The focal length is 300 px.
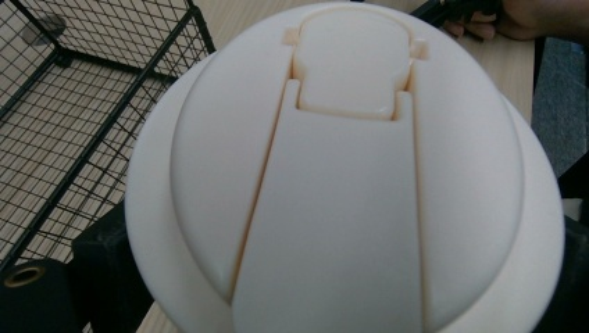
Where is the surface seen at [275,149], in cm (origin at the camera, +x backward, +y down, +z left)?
(-6.1, -0.4, 0.4)

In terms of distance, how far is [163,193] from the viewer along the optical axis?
0.217ft

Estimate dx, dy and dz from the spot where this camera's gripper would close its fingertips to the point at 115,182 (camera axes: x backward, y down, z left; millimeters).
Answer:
(-145, 6, 164)

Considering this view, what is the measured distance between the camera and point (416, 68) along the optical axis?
2.73 inches

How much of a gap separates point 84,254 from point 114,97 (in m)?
0.28

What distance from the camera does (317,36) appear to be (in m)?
0.07

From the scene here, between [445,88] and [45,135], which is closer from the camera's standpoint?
[445,88]

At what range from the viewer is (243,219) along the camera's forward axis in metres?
0.06

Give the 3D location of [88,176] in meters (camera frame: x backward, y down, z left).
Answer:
(-0.265, 0.009, 0.182)

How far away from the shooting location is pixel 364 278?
0.05 m

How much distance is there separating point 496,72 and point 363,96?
29.2 centimetres

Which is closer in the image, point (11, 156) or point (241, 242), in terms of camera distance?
point (241, 242)

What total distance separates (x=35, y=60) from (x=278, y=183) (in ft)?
1.30

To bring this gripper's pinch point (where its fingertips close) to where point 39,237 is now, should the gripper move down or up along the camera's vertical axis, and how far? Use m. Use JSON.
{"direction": "down", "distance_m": 0.051}

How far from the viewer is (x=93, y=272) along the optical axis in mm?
66

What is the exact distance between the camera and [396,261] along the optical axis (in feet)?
0.17

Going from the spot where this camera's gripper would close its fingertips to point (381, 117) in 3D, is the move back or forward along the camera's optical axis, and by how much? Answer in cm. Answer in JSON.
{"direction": "back", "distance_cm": 5.0}

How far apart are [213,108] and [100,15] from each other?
0.40 meters

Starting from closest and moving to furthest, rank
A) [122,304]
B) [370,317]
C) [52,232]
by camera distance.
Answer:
[370,317], [122,304], [52,232]

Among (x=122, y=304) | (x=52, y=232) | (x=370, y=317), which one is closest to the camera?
(x=370, y=317)

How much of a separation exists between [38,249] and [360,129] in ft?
0.96

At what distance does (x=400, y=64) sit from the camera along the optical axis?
2.75 inches

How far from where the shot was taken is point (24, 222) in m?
0.25

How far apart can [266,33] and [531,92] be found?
0.30 metres

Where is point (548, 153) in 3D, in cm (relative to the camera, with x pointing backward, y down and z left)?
(-89.9, -4.1, -76.2)

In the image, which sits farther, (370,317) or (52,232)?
(52,232)

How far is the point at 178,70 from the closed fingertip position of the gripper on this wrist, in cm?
26.1
